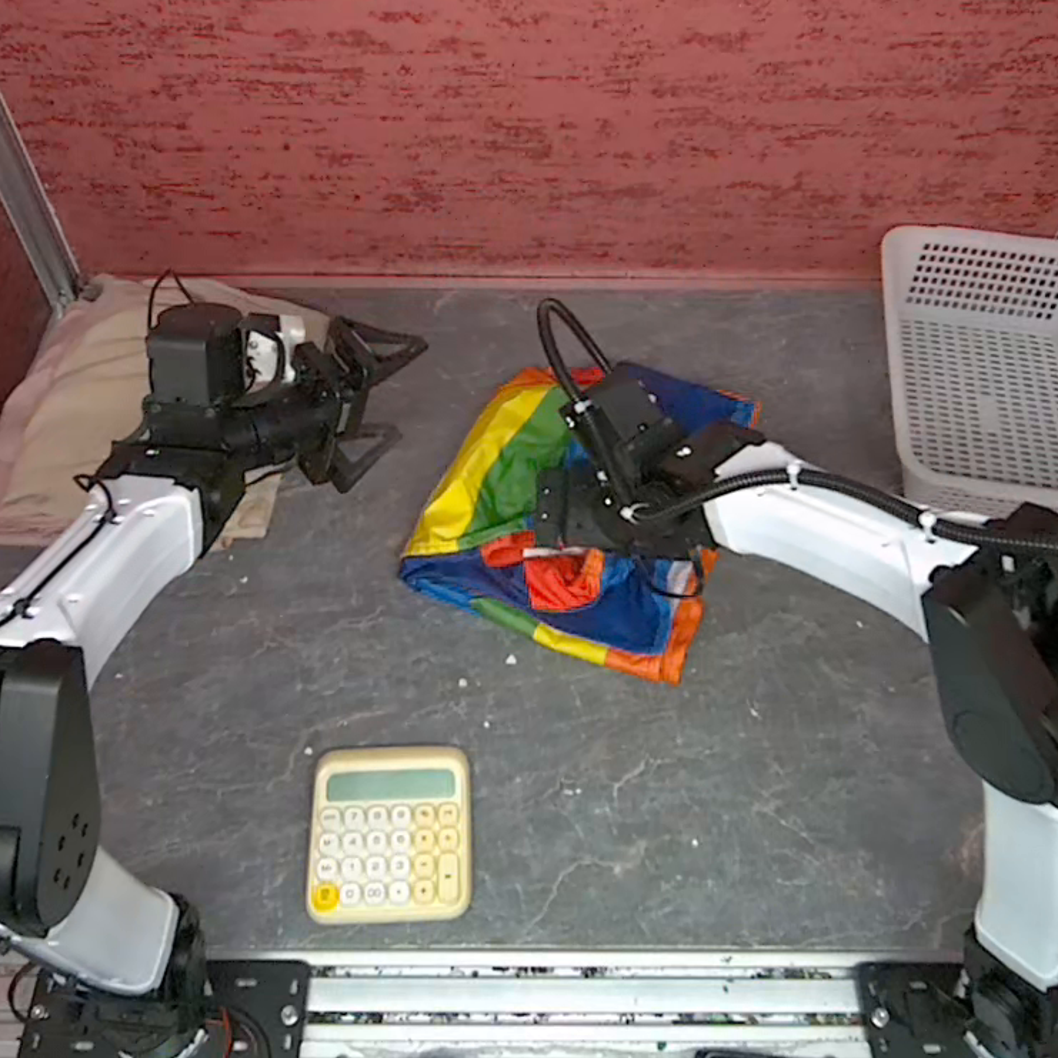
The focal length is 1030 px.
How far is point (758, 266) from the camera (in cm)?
126.7
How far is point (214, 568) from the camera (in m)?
1.000
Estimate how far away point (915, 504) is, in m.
0.576
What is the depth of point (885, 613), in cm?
58.6
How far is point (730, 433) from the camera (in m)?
0.707
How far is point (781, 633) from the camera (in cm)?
96.3
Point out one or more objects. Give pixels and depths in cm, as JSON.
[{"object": "yellow calculator", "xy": [390, 828], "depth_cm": 82.2}]
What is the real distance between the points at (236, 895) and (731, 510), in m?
0.503
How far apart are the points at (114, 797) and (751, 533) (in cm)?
57.7
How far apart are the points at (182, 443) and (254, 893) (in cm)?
37.1
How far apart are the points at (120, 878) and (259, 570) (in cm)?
42.1
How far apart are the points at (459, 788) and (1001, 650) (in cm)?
48.7
